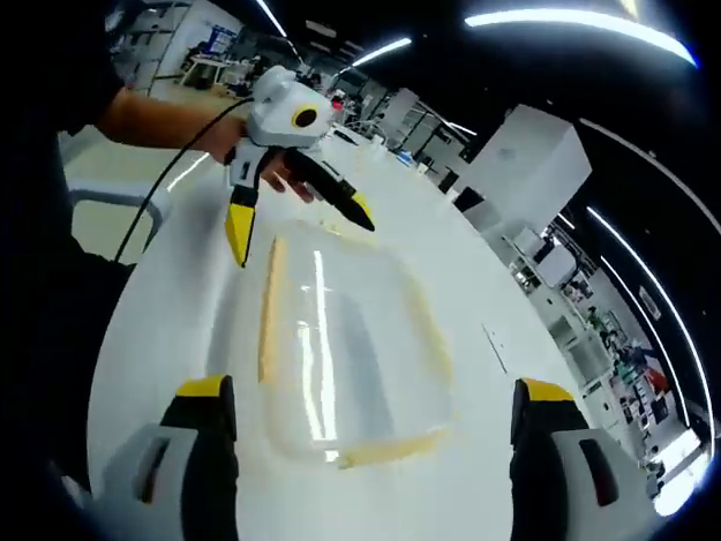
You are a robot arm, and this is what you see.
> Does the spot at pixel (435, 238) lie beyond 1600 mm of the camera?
no
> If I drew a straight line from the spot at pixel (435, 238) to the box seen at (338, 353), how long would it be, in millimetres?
553 mm
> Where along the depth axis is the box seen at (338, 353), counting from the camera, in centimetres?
23.7 cm
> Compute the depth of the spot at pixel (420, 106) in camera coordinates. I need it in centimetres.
510.8 cm
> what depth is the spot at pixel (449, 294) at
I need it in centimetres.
47.5 cm
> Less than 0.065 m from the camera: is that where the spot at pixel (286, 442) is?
no
